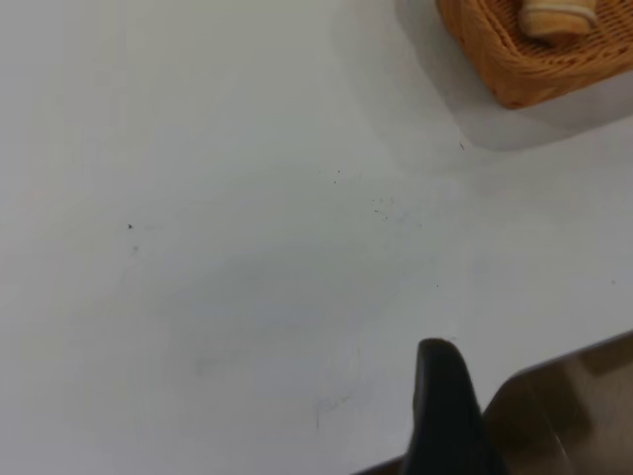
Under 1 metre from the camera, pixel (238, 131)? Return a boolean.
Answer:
True
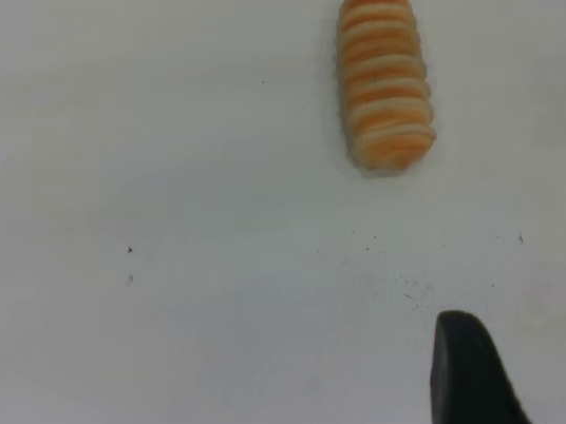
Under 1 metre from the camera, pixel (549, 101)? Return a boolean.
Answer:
True
